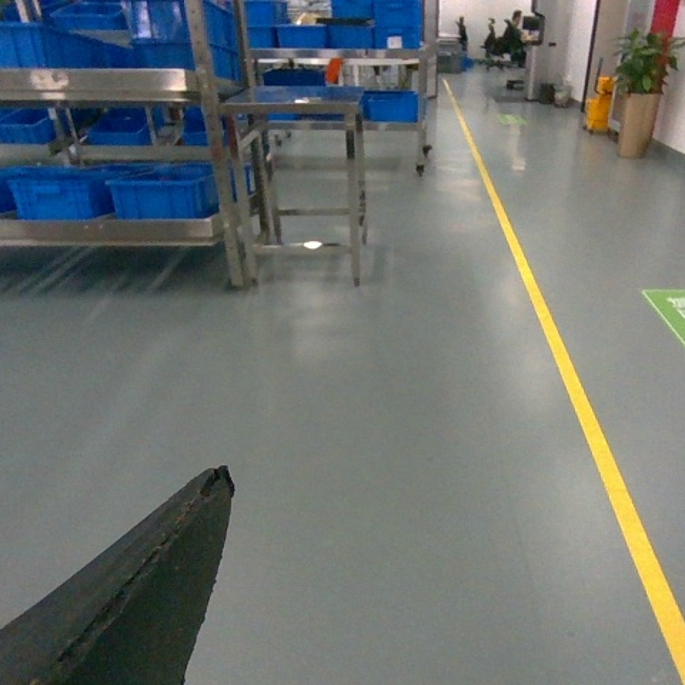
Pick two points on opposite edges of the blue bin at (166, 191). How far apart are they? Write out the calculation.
Actual span ≈ 39.9 cm
Edge pixels: (112, 193), (216, 190)
Span in the image = √((216 - 112)² + (193 - 190)²) = 104 px
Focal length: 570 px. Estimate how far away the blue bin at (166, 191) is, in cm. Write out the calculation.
Distance = focal length · actual span / span in the image = 570 · 39.9 / 104 = 218.7 cm
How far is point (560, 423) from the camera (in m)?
1.743
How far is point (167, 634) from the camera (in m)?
0.079
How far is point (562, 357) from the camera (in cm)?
207.9
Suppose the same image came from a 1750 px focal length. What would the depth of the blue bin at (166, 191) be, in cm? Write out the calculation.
Distance = focal length · actual span / span in the image = 1750 · 39.9 / 104 = 671.4 cm
